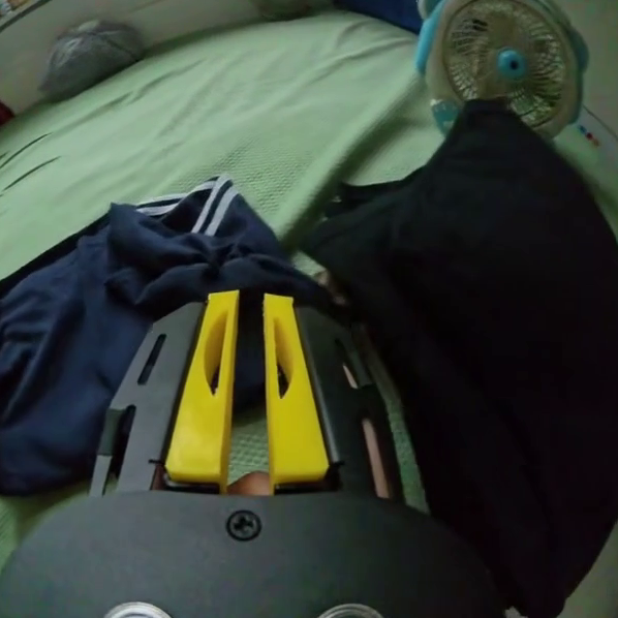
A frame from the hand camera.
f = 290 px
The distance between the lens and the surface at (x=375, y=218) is 20.2 cm.
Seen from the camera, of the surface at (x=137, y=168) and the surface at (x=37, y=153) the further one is the surface at (x=37, y=153).
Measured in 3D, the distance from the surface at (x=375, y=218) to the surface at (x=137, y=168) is 39.8 cm.
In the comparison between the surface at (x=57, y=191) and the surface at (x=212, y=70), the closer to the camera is the surface at (x=57, y=191).
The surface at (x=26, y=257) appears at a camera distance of 30.6 cm.
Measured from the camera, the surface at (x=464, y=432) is 14.7 cm away.
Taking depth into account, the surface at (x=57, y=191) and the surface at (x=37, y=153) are 30.9 cm apart.
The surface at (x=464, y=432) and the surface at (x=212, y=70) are 84.4 cm apart.
